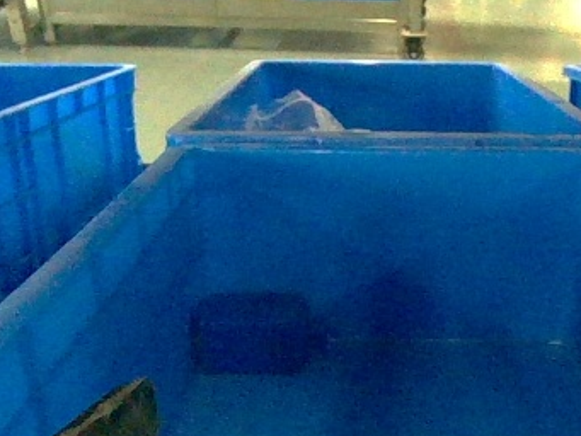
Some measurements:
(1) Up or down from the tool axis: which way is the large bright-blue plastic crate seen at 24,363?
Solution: Down
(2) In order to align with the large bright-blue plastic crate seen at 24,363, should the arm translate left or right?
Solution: Left
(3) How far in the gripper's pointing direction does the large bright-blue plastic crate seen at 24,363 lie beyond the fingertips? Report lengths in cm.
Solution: Around 11.6cm
